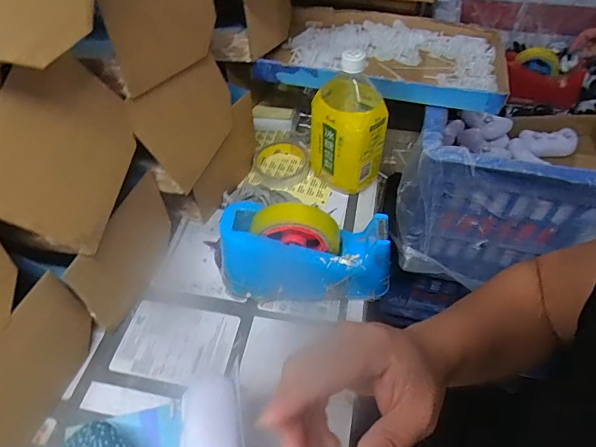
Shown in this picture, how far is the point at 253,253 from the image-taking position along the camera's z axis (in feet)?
1.519

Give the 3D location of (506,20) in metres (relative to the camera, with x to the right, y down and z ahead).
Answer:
(0.581, -0.566, 1.140)

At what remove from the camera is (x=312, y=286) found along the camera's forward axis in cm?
48.6

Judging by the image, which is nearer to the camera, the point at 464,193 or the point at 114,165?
the point at 114,165

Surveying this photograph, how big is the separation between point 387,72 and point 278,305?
1.305ft

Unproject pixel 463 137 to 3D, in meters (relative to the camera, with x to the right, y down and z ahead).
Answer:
(0.360, -0.188, 0.888)

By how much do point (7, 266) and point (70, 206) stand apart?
72 millimetres

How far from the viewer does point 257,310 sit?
50.1 centimetres

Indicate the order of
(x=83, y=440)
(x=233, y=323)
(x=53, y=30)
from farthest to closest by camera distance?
(x=233, y=323) > (x=83, y=440) > (x=53, y=30)

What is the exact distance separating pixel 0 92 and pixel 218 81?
10.48 inches

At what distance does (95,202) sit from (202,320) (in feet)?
0.621

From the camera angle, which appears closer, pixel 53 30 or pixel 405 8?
pixel 53 30

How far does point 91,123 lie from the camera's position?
0.383 m

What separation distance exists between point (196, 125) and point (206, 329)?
0.839 ft

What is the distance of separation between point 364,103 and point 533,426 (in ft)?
1.713

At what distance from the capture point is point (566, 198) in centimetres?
54.0

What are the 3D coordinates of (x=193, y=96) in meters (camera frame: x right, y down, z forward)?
(-0.129, -0.157, 0.505)

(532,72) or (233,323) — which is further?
(532,72)

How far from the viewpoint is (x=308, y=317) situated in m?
0.504

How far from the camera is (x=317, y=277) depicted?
1.560 ft

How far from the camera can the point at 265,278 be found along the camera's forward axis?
48.0cm

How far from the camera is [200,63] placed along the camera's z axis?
492 millimetres

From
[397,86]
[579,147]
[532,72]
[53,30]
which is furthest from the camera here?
[532,72]
